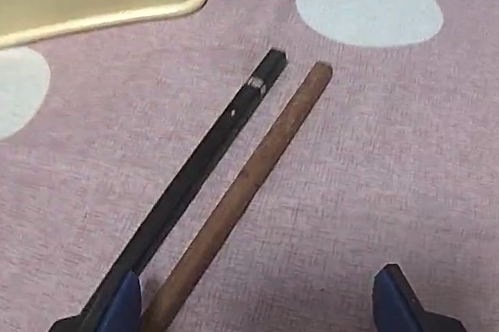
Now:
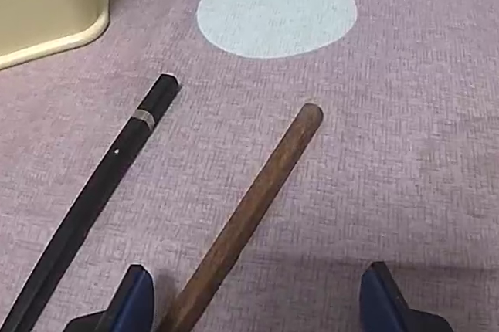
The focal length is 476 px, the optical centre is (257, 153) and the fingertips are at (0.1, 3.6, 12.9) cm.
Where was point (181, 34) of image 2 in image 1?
[283, 17]
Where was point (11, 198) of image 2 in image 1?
[114, 150]
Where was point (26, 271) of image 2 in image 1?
[134, 220]
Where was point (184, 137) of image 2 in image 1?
[293, 108]
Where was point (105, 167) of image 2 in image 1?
[221, 127]
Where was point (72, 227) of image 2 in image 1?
[187, 180]
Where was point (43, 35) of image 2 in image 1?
[144, 0]
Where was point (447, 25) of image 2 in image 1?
out of view
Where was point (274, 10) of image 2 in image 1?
[367, 7]
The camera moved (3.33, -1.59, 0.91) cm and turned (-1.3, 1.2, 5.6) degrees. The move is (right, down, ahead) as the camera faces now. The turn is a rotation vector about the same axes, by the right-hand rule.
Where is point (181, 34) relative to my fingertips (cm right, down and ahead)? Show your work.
Match in image 1: (283, 17)
Lens distortion: small
Without the rotation = (283, 17) rotated by (1.3, -1.2, -5.6) degrees = (259, 4)
Shift in x = 259 - 181 = 78 px
Pixels from centre = 259 - 257 = 2 px
Depth = (focal length × move right - pixels from centre × move ahead) / shift = (476 × 3.33 - 2 × 0.91) / 78 = (1585.08 - 1.82) / 78 = 1583.26 / 78 = 20.3 cm
Right of the camera ≈ -3.3 cm
Down from the camera ≈ -5.3 cm
From the fingertips = (right, down, depth) - fingertips = (-3.3, -5.3, 20.3) - (0.1, 3.6, 12.9) = (-3.4, -8.9, 7.4) cm
Between the fingers? no
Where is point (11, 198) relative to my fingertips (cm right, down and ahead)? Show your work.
Match in image 1: (114, 150)
Lens distortion: too large to triangulate
Estimated depth ≈ 15.4 cm
Right of the camera ≈ -8.8 cm
Down from the camera ≈ 1.6 cm
From the fingertips = (right, down, depth) - fingertips = (-8.8, 1.6, 15.4) - (0.1, 3.6, 12.9) = (-8.9, -2.0, 2.5) cm
Between the fingers? no
